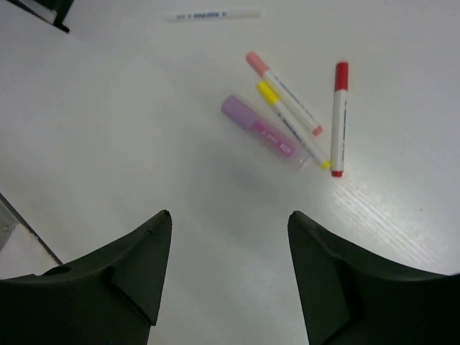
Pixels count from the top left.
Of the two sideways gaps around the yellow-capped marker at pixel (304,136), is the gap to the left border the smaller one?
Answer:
no
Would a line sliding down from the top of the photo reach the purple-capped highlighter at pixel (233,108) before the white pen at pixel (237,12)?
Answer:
no
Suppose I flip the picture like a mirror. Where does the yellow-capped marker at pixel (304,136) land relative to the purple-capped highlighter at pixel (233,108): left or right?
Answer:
left
